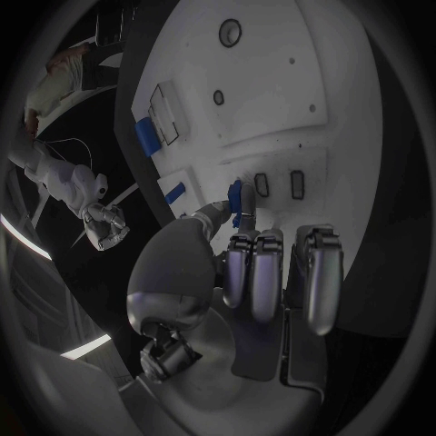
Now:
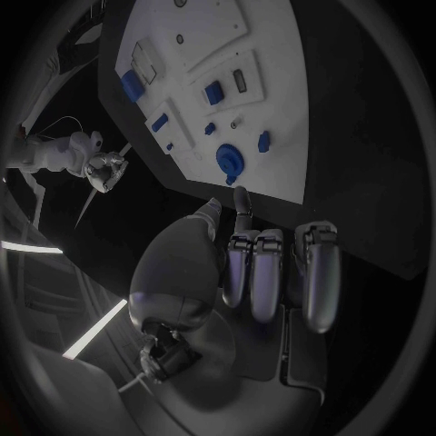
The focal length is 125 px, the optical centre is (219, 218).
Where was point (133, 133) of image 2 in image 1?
[143, 182]
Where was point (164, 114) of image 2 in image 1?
[182, 184]
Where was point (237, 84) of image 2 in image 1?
[292, 187]
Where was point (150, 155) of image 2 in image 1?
[159, 210]
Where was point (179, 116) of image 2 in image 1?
[200, 192]
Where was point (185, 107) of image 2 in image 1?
[210, 185]
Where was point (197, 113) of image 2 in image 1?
[224, 197]
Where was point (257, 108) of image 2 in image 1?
[307, 218]
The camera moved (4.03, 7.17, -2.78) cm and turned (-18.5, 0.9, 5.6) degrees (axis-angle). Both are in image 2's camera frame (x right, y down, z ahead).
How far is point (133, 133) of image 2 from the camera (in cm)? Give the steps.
Match in image 1: (143, 182)
Lens distortion: too large to triangulate
Depth ≈ 42.6 cm
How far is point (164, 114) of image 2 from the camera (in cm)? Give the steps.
Match in image 1: (182, 184)
Lens distortion: too large to triangulate
Depth ≈ 22.0 cm
